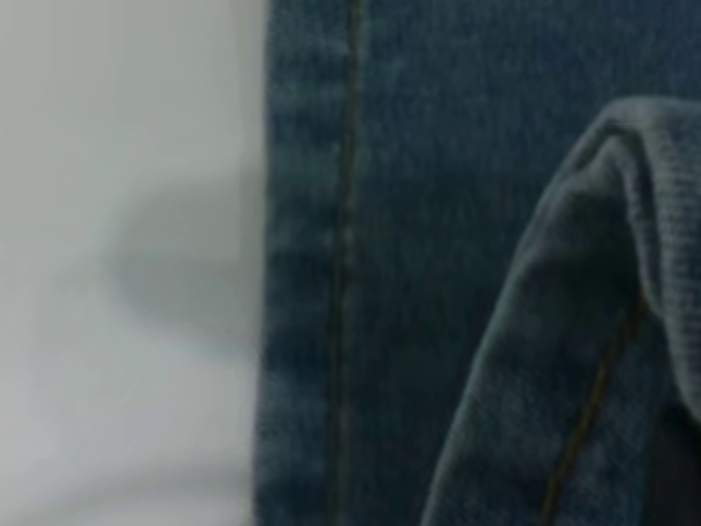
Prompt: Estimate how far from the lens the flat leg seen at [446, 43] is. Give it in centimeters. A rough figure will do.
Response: Around 18 centimeters

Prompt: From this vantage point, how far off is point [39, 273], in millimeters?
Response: Around 185 millimeters

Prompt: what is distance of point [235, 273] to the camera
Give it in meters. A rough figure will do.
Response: Around 0.19 meters

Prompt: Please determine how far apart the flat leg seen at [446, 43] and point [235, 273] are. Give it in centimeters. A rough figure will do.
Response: Around 5 centimeters

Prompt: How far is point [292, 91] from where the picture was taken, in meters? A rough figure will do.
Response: Around 0.19 meters

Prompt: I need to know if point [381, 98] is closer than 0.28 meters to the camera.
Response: Yep

